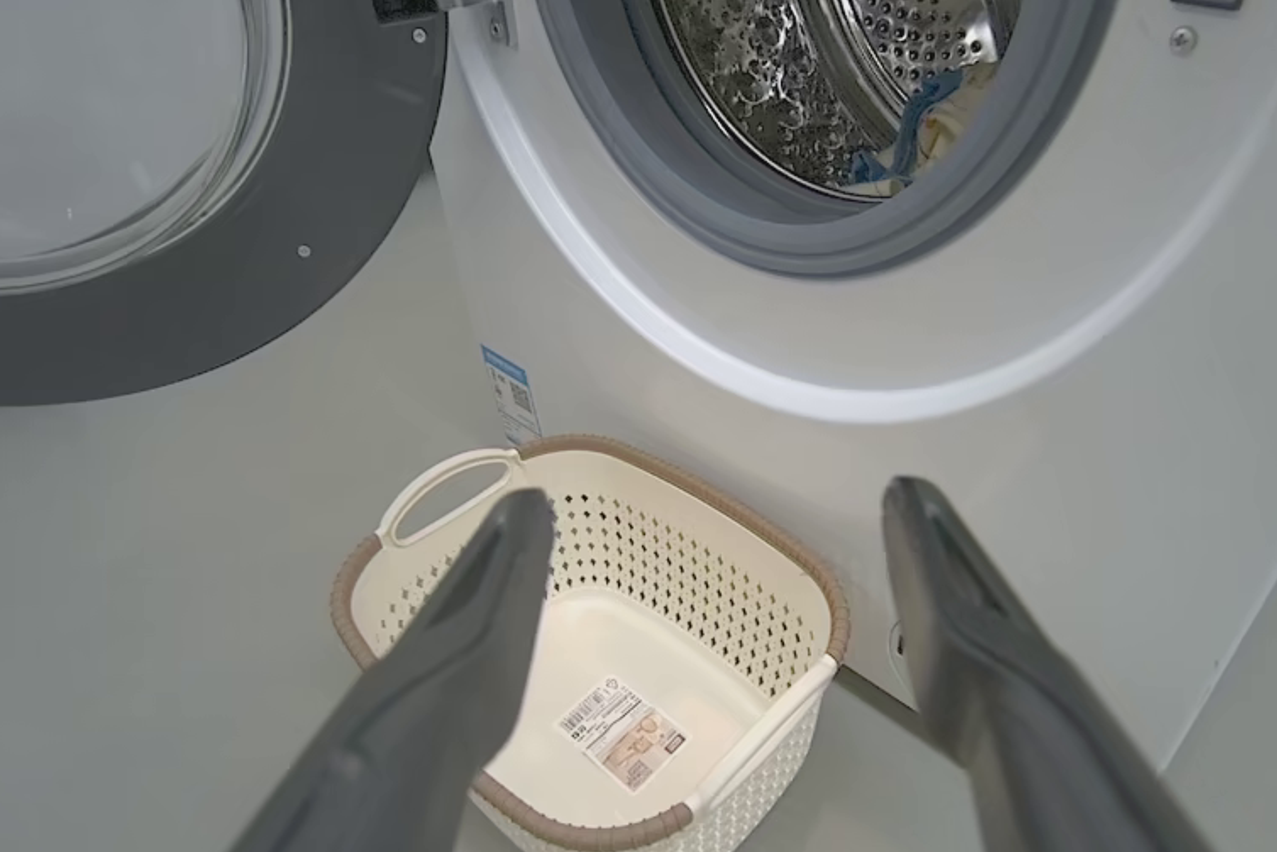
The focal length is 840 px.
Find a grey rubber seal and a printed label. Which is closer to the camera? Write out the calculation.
Grey rubber seal: pixel (795, 231), depth ≈ 44.6 cm
Printed label: pixel (622, 730), depth ≈ 57.1 cm
Comparison: 44.6 < 57.1
Answer: grey rubber seal
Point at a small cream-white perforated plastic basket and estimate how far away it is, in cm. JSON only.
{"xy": [696, 620], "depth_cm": 61.4}
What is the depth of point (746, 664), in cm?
58.7
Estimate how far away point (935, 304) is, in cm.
40.6
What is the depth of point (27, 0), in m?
0.38
